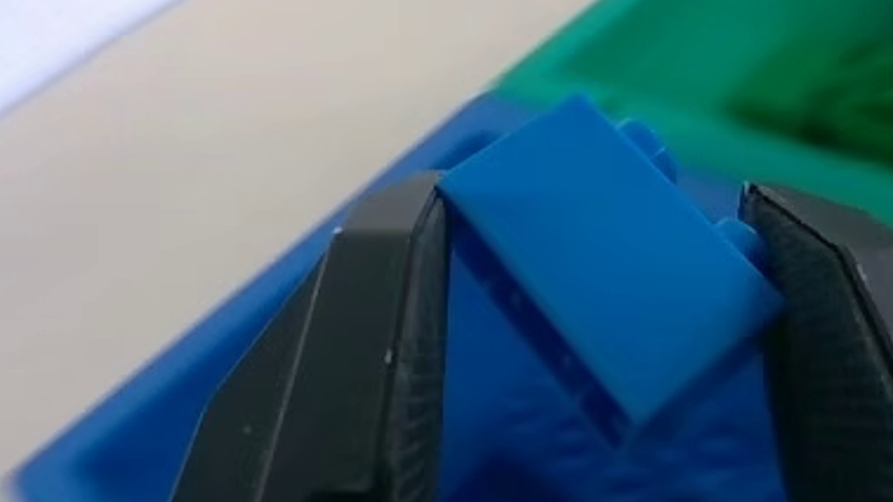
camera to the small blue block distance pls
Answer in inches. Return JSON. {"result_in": 3.5}
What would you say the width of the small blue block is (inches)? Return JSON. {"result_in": 0.8}
